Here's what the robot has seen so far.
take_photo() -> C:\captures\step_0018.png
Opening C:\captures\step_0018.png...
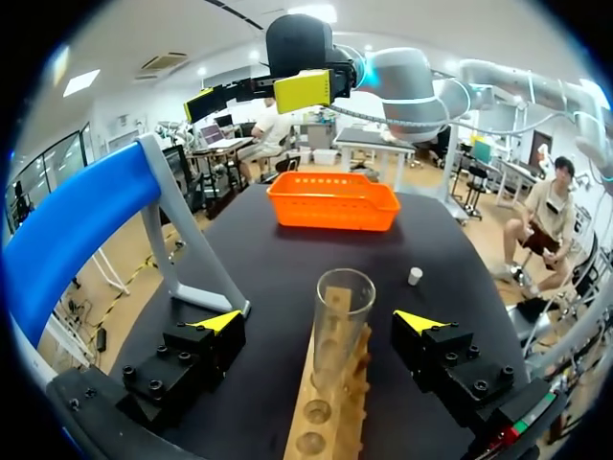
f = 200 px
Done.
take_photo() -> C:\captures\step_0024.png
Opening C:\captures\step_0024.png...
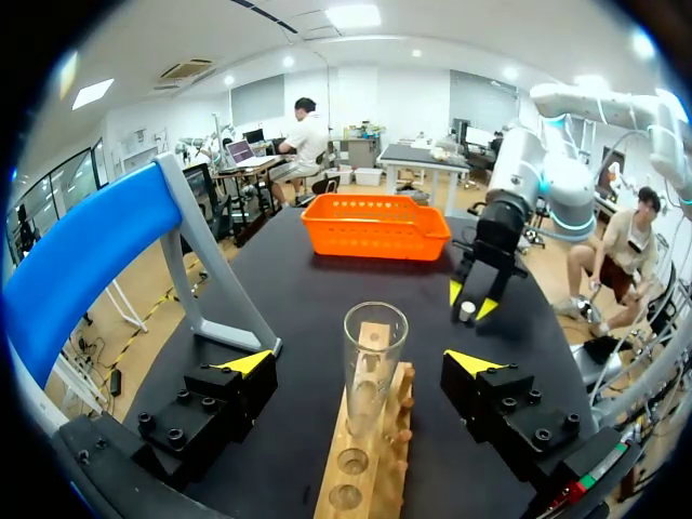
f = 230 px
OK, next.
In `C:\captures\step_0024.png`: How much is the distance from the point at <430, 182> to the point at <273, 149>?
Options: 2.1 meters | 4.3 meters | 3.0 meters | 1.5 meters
3.0 meters
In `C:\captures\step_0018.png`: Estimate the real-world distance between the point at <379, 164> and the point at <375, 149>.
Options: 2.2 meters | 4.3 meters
2.2 meters
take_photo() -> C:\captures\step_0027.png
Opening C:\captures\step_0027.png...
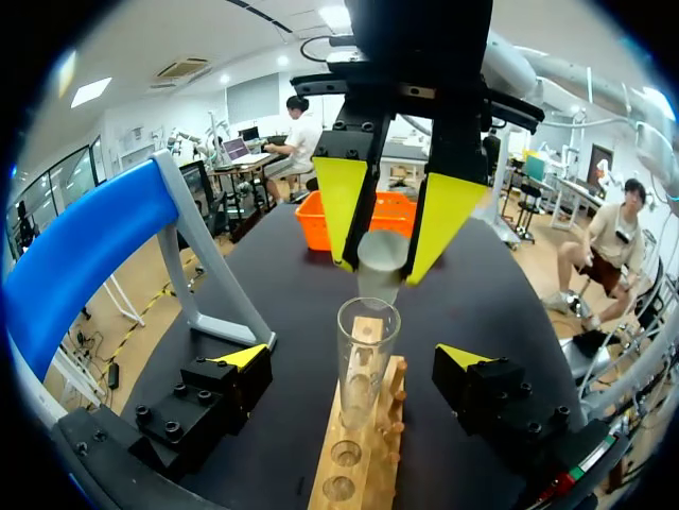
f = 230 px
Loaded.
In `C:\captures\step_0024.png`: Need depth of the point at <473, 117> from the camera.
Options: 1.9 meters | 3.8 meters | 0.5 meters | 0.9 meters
3.8 meters
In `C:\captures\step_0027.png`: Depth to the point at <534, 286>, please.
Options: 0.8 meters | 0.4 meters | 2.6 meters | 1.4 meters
1.4 meters
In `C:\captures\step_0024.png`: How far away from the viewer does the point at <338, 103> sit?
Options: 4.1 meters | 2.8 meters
4.1 meters
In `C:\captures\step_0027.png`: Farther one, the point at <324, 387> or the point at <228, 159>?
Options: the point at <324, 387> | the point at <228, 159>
the point at <228, 159>
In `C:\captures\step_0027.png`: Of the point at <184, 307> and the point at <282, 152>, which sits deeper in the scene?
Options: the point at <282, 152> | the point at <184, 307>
the point at <282, 152>
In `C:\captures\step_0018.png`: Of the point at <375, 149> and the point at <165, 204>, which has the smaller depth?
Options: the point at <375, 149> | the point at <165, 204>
the point at <165, 204>
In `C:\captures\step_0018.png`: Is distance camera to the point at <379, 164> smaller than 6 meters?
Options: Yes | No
Yes
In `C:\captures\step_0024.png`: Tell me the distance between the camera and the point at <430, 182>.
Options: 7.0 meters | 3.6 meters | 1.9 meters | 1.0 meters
3.6 meters
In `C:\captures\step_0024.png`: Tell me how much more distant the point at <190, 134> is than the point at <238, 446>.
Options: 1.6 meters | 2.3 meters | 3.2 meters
3.2 meters
